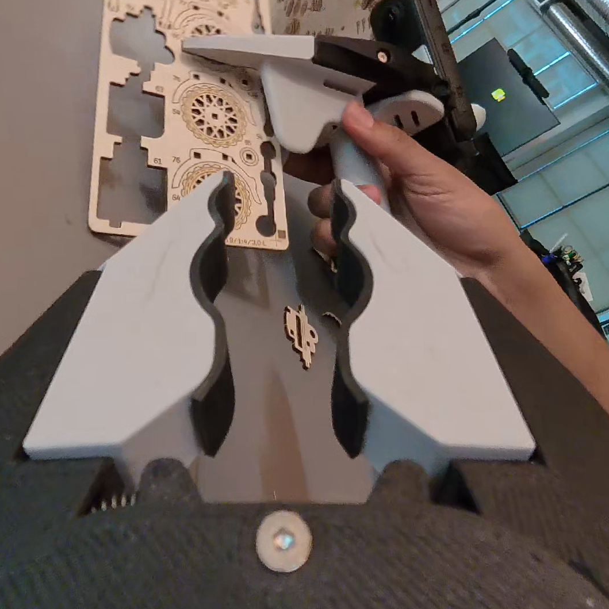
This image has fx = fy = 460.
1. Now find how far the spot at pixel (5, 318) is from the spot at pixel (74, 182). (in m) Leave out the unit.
0.068
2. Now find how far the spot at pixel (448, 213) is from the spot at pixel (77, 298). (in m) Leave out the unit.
0.199
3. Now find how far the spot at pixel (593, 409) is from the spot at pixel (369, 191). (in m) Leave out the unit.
0.187
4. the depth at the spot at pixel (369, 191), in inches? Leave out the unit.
9.6
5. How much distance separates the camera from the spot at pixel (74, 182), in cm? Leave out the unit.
17.9
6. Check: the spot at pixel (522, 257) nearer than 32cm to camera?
Yep.
